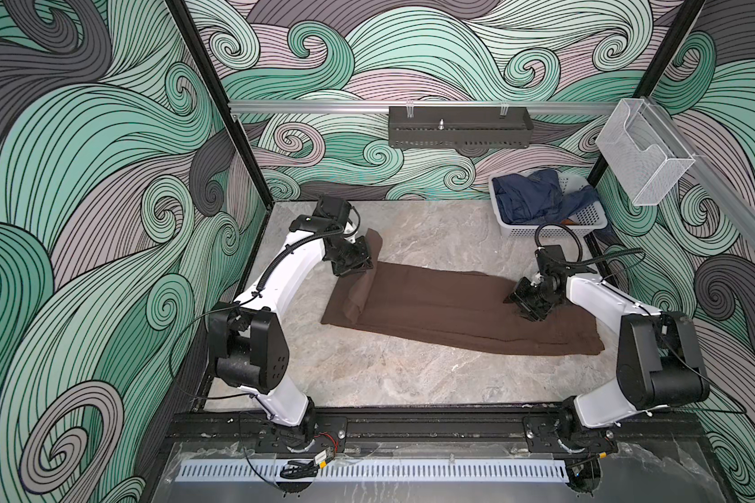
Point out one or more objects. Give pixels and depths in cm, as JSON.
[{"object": "white slotted cable duct", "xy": [500, 471], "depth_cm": 70.7}, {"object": "black base rail", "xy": [221, 429], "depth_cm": 75.7}, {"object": "blue denim trousers", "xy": [534, 196], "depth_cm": 114.9}]
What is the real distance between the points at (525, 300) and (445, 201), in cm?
54.7
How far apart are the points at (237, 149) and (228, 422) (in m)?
0.79
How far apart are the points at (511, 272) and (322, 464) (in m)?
0.72
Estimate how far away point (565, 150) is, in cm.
113.3
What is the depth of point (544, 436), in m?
0.74
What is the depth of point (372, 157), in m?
1.16
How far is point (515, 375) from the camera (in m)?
0.84
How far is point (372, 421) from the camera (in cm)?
77.4
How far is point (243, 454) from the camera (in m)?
0.71
